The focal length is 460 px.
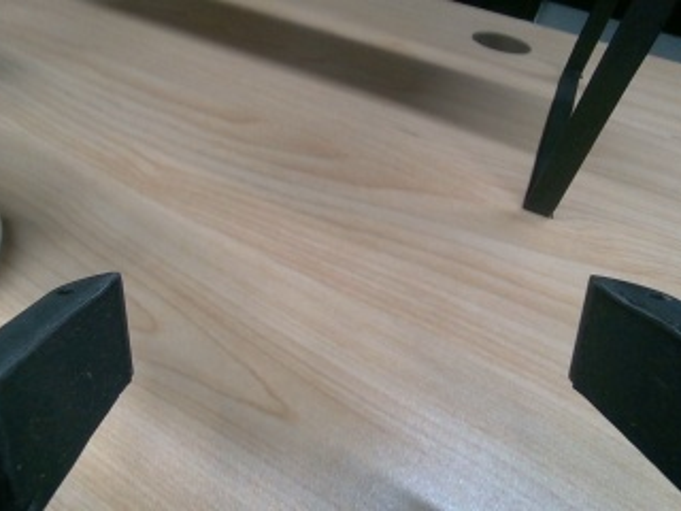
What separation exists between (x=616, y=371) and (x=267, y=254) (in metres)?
0.089

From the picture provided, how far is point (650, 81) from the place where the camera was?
0.271 meters

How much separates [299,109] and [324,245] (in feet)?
0.270

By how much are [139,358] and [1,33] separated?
0.649 feet

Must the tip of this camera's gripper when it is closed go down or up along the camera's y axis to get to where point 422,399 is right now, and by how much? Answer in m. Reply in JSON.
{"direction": "down", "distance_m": 0.026}

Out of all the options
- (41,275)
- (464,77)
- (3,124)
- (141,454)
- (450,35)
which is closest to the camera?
(141,454)

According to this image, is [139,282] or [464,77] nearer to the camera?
[139,282]

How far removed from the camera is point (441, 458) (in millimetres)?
98

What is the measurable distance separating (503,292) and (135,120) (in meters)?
0.143

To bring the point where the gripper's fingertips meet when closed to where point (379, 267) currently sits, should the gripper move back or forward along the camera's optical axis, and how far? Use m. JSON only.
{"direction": "forward", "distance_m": 0.023}

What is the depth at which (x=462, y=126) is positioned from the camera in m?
0.205

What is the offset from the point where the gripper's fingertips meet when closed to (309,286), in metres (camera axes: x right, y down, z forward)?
(-0.009, 0.002, 0.013)

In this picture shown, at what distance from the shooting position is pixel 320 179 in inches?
6.36

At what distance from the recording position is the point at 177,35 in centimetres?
23.2

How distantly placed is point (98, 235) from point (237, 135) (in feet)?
0.228

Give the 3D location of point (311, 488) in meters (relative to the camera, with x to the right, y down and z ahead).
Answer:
(-0.006, 0.045, 0.089)

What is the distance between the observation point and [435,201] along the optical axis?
0.535 feet

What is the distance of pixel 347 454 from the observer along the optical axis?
9.5 cm

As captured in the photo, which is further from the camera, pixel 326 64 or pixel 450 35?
pixel 450 35

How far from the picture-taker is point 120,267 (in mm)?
118

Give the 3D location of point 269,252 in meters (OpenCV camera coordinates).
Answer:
(-0.021, -0.001, 0.132)

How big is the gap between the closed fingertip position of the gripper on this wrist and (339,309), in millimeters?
12

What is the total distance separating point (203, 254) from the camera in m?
0.127

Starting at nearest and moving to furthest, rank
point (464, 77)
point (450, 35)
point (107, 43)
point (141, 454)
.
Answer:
point (141, 454)
point (107, 43)
point (464, 77)
point (450, 35)

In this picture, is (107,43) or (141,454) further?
(107,43)

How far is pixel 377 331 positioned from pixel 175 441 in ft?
0.179

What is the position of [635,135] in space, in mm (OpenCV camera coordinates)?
(135, -55, 222)
